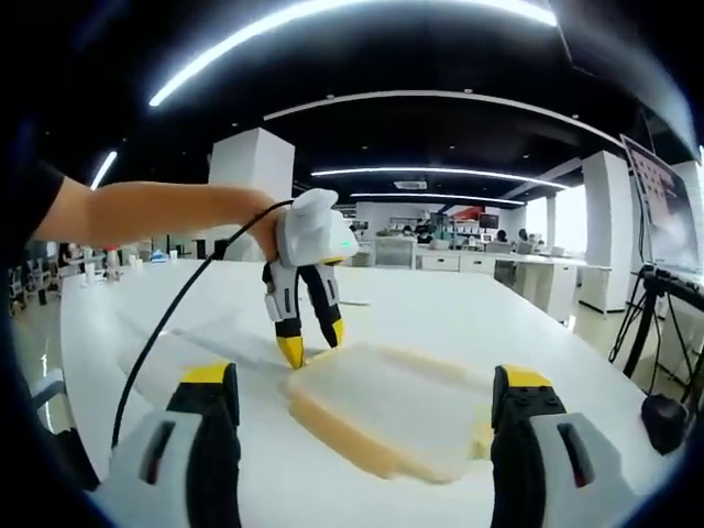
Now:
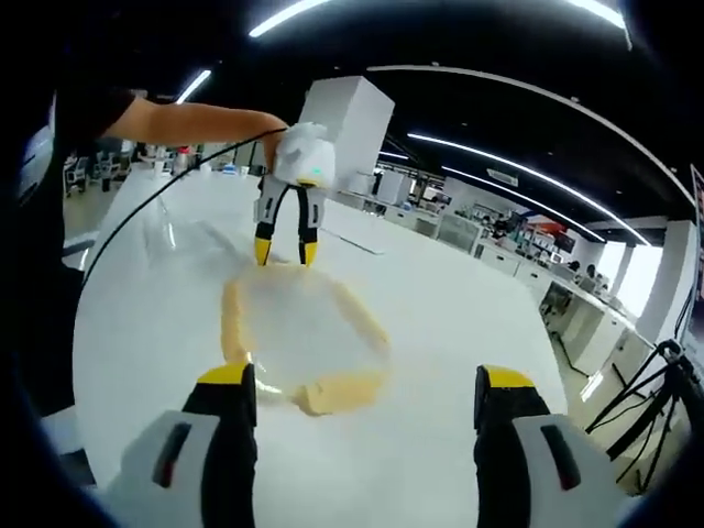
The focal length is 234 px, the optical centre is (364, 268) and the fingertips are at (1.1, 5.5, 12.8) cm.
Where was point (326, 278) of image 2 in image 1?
[367, 347]
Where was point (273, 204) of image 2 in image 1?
[290, 294]
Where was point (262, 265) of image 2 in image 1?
[300, 366]
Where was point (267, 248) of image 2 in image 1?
[301, 345]
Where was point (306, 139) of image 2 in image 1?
[326, 212]
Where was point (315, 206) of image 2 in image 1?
[328, 281]
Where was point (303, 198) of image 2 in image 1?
[313, 277]
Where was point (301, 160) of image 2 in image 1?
[326, 236]
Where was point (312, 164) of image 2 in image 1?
[338, 238]
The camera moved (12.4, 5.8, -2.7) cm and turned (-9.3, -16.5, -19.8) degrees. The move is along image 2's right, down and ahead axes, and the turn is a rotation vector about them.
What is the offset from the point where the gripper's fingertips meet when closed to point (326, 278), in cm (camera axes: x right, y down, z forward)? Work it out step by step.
Match in image 1: (367, 347)
Lens distortion: small
With the camera's turn undone = (367, 347) rotated by (9.3, 16.5, 19.8) degrees = (413, 317)
Shift in x = 413 - 326 = 87 px
Pixels from centre = 413 - 364 = 49 px
Depth = (focal length * move right - pixels from centre * move ahead) / shift = (234 * 12.4 - 49 * (-2.7)) / 87 = (2901.6 - (-132.3)) / 87 = 3033.9 / 87 = 34.9 cm
Right of the camera = (x - centre x) * depth / focal length = (326 - 364) * 34.9 / 234 = -5.7 cm
Down from the camera = (y - centre y) * depth / focal length = (278 - 268) * 34.9 / 234 = 1.5 cm
From the fingertips = (right, down, depth) - fingertips = (-5.7, 1.5, 34.9) - (1.1, 5.5, 12.8) = (-6.8, -4.0, 22.1) cm
Between the fingers? no
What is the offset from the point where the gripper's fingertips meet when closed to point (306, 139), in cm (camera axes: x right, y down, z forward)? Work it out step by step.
Match in image 1: (326, 212)
Lens distortion: too large to triangulate
Estimated depth: about 22.8 cm
Right of the camera: about -6.6 cm
Down from the camera: about -14.7 cm
From the fingertips = (right, down, depth) - fingertips = (-6.6, -14.7, 22.8) - (1.1, 5.5, 12.8) = (-7.7, -20.2, 10.0) cm
Between the fingers? no
